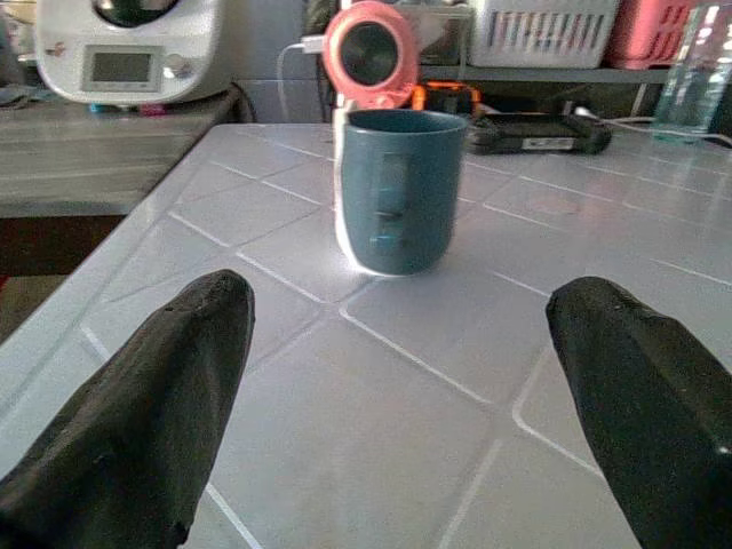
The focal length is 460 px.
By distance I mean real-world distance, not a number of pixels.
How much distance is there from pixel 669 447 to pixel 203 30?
0.843m

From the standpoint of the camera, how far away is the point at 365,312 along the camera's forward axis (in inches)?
10.22

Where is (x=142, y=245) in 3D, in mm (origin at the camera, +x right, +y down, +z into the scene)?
(-158, -17, 331)

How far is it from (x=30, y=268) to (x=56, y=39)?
1.567 feet

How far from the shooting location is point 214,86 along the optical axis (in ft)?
2.633

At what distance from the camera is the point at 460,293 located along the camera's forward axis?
28.0 cm

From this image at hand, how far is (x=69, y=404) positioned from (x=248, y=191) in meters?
0.393

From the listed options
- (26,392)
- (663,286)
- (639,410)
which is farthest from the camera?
(663,286)

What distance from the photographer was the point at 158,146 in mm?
570

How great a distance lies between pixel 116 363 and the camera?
0.218 feet

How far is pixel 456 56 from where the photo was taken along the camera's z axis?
70.6 centimetres

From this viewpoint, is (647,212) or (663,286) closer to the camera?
(663,286)

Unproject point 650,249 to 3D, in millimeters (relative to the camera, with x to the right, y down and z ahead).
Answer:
(212, -14, 343)

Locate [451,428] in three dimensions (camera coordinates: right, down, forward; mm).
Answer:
(35, 65, 188)

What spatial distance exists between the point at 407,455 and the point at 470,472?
24 millimetres

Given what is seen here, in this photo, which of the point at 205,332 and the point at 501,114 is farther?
the point at 501,114

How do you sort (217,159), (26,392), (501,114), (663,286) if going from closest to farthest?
(26,392)
(663,286)
(217,159)
(501,114)

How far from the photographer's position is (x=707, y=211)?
16.52 inches

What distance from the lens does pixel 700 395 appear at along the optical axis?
0.062 meters

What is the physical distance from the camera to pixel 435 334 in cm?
24.4

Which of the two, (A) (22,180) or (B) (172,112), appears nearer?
(A) (22,180)

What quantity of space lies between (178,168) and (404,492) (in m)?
0.443

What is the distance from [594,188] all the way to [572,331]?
1.399 ft
